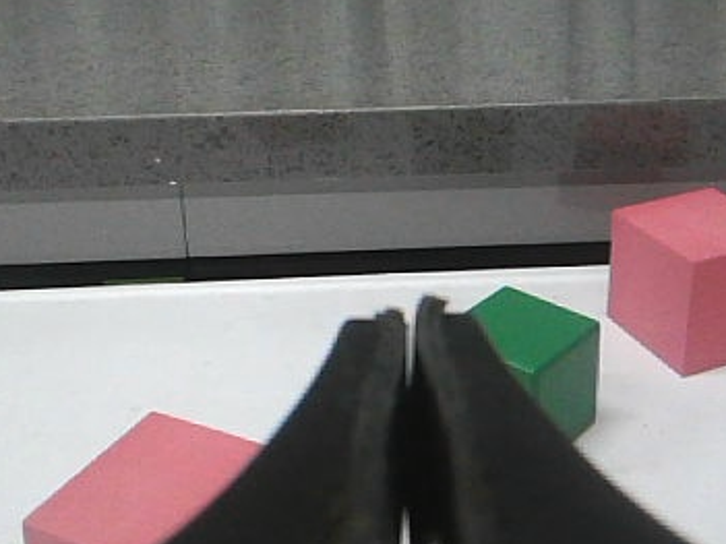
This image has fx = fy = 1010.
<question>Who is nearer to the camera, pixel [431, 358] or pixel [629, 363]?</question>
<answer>pixel [431, 358]</answer>
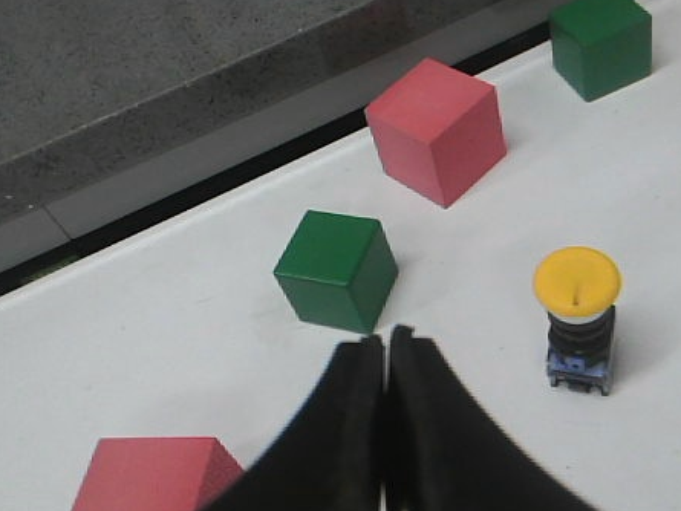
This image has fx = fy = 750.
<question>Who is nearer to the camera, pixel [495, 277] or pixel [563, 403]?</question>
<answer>pixel [563, 403]</answer>
